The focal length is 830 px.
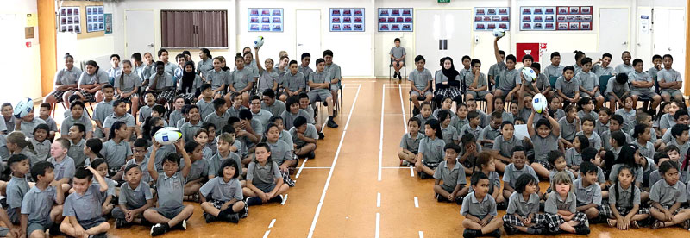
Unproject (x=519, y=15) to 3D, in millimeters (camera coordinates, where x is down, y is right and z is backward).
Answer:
(-3082, 5179, -24531)

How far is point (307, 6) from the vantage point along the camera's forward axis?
81.7 feet

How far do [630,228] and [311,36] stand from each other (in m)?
16.8

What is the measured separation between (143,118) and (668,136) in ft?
26.8

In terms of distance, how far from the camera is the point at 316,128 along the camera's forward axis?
15.1m

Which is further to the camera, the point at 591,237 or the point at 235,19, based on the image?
the point at 235,19

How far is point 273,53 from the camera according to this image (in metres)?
25.1

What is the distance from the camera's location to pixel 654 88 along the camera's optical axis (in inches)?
624

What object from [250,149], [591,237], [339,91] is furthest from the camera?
[339,91]

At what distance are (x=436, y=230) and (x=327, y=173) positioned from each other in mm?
3240

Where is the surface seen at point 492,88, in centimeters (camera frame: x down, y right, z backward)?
(-61, 293, -1638)

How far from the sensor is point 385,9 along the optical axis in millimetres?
24969

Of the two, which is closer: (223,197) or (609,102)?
(223,197)

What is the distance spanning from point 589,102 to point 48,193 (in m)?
8.10

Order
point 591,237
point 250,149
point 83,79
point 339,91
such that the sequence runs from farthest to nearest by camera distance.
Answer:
point 339,91, point 83,79, point 250,149, point 591,237

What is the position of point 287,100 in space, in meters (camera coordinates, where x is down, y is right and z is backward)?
(-0.31, -0.96, -13.78)

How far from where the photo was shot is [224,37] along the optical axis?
24891 mm

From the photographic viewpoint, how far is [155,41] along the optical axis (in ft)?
81.9

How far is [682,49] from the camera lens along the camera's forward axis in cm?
1953

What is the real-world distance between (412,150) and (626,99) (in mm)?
3479

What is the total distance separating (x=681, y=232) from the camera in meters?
9.05

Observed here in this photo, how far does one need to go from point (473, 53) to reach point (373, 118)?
8499mm

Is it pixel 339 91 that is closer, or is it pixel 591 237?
pixel 591 237
